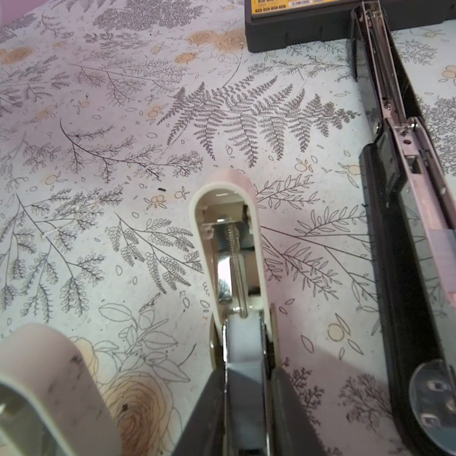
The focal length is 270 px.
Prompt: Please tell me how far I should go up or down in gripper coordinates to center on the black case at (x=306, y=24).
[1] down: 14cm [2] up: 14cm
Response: [2] up: 14cm

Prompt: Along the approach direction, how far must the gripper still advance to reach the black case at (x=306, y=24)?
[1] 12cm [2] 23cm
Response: [2] 23cm

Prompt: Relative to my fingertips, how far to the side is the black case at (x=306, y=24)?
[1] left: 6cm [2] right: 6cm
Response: [2] right: 6cm

